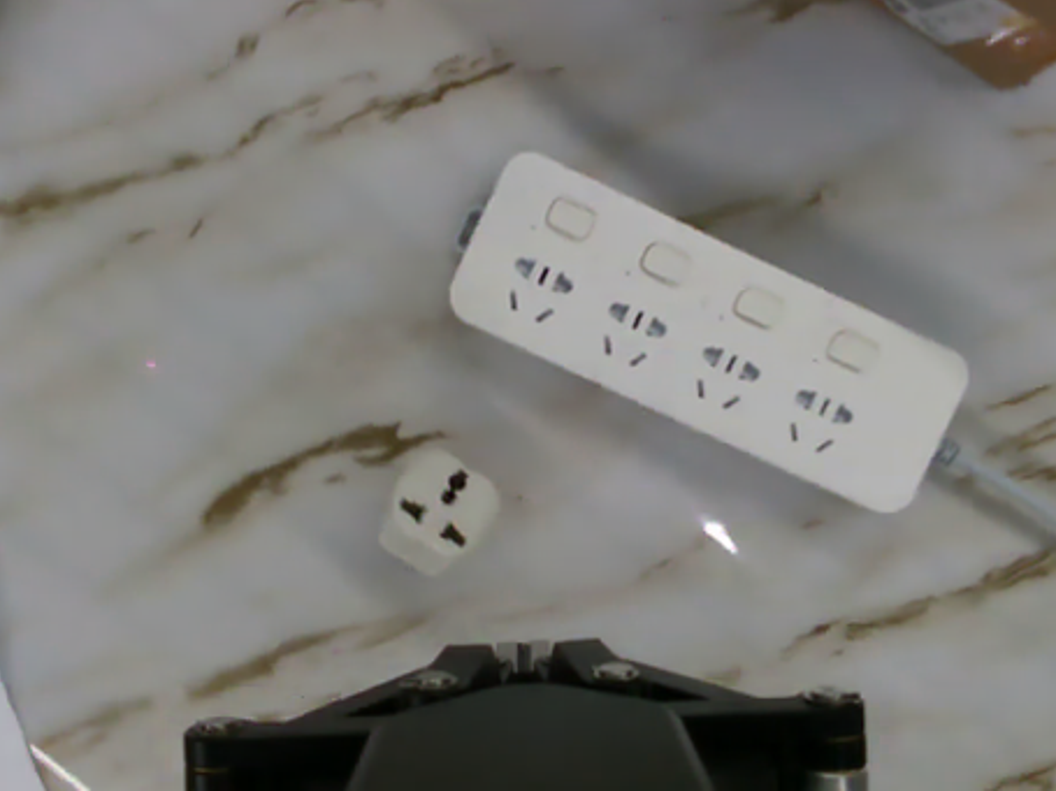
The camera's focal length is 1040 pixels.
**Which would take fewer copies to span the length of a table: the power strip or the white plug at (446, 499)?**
the power strip

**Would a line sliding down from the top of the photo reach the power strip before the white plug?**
yes

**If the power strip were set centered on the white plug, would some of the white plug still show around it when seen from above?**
no

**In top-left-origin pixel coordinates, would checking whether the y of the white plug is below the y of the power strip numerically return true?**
no

